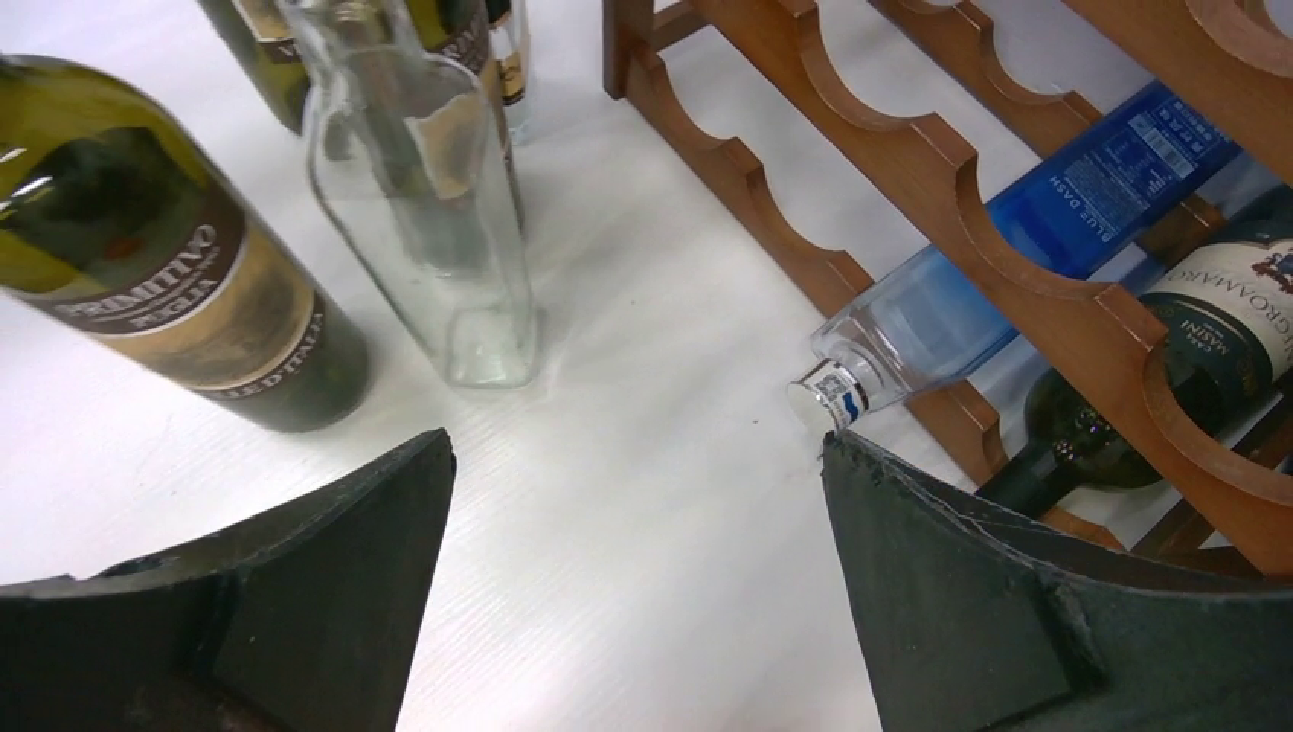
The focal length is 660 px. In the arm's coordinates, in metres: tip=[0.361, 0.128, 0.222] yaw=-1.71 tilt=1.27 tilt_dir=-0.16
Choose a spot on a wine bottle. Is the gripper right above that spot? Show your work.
Wine bottle: pixel (141, 255)
Spot straight below the gripper: (609, 549)
Error right in the picture ≈ -0.152 m
Error up in the picture ≈ 0.067 m
Picture right, in the arm's axes = (cos(yaw), sin(yaw)) = (cos(-1.71), sin(-1.71)) = (-0.139, -0.990)
Picture up, in the arm's axes = (-sin(yaw), cos(yaw)) = (0.990, -0.139)
Move = error right × picture right + error up × picture up = -0.152 × (-0.139, -0.990) + 0.067 × (0.990, -0.139) = (0.087, 0.141) m
New position = tip + move = (0.361, 0.128) + (0.087, 0.141) = (0.448, 0.269) m
Distance to move = √(0.087² + 0.141²) = 0.166 m
Lined up (within 0.02 m)? 0.166 ≥ 0.02, so no
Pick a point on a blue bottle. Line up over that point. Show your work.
Blue bottle: pixel (923, 328)
Spot straight below the gripper: (609, 549)
Error right in the picture ≈ 0.138 m
Error up in the picture ≈ 0.089 m
Picture right, in the arm's axes = (cos(yaw), sin(yaw)) = (cos(-1.71), sin(-1.71)) = (-0.139, -0.990)
Picture up, in the arm's axes = (-sin(yaw), cos(yaw)) = (0.990, -0.139)
Move = error right × picture right + error up × picture up = 0.138 × (-0.139, -0.990) + 0.089 × (0.990, -0.139) = (0.069, -0.149) m
New position = tip + move = (0.361, 0.128) + (0.069, -0.149) = (0.430, -0.021) m
Distance to move = √(0.069² + (-0.149)²) = 0.164 m
Lined up before moving (within 0.02 m)? 0.164 ≥ 0.02, so no
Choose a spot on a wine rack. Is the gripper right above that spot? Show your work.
Wine rack: pixel (1209, 44)
Spot straight below the gripper: (609, 549)
Error right in the picture ≈ 0.145 m
Error up in the picture ≈ 0.100 m
Picture right, in the arm's axes = (cos(yaw), sin(yaw)) = (cos(-1.71), sin(-1.71)) = (-0.139, -0.990)
Picture up, in the arm's axes = (-sin(yaw), cos(yaw)) = (0.990, -0.139)
Move = error right × picture right + error up × picture up = 0.145 × (-0.139, -0.990) + 0.100 × (0.990, -0.139) = (0.079, -0.157) m
New position = tip + move = (0.361, 0.128) + (0.079, -0.157) = (0.440, -0.029) m
Distance to move = √(0.079² + (-0.157)²) = 0.176 m
Lined up (within 0.02 m)? 0.176 ≥ 0.02, so no
